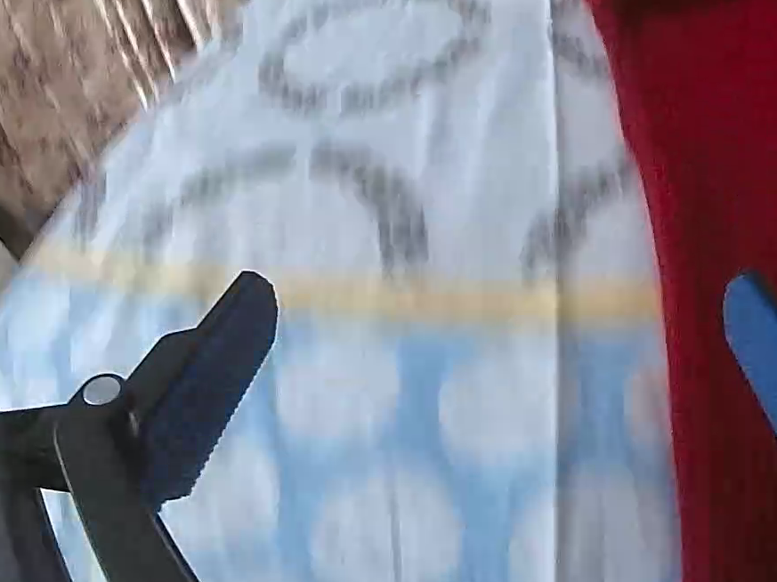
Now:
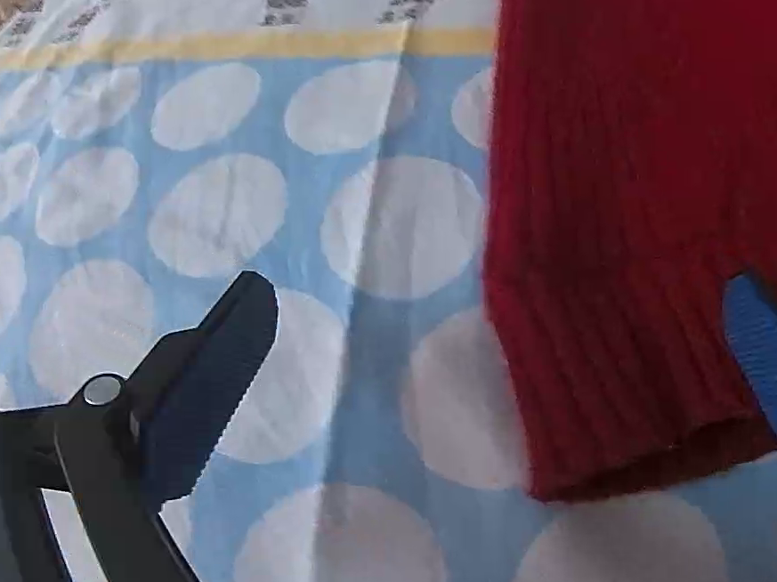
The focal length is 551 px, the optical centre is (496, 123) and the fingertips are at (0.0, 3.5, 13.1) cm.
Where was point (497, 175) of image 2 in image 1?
[683, 488]
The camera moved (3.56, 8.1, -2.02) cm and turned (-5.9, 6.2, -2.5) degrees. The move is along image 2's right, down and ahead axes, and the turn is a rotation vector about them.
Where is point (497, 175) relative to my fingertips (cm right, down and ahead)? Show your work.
Same point in image 1: (683, 488)
Lens distortion: too large to triangulate
Estimated depth: about 15.6 cm
Right of the camera = (x - centre x) * depth / focal length = (497 - 496) * 15.6 / 551 = 0.0 cm
Down from the camera = (y - centre y) * depth / focal length = (175 - 123) * 15.6 / 551 = 1.5 cm
From the fingertips = (right, down, depth) - fingertips = (0.0, 1.5, 15.6) - (0.0, 3.5, 13.1) = (0.0, -2.0, 2.5) cm
Between the fingers? no
